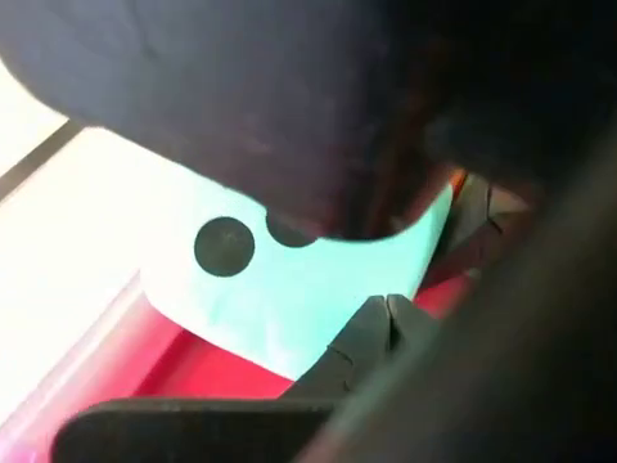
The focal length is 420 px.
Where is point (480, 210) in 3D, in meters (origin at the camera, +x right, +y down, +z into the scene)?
(0.046, -0.006, 0.109)

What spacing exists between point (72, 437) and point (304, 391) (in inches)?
1.12

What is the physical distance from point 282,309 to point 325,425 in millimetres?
92

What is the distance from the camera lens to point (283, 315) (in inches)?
4.96

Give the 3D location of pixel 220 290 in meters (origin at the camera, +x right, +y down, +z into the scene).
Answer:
(-0.027, 0.018, 0.131)

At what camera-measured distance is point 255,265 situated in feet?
0.433

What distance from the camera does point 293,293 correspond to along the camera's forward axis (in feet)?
0.418

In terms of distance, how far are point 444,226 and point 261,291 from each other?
0.060m

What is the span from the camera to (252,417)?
35 mm

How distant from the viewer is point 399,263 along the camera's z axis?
4.94 inches

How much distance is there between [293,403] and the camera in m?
0.035

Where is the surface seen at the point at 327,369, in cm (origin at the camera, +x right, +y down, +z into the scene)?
(0.3, 2.2, 6.5)

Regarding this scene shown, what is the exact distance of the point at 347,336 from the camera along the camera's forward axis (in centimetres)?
7.8

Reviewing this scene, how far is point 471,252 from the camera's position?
11.6 centimetres

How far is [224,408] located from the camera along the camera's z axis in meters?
0.036
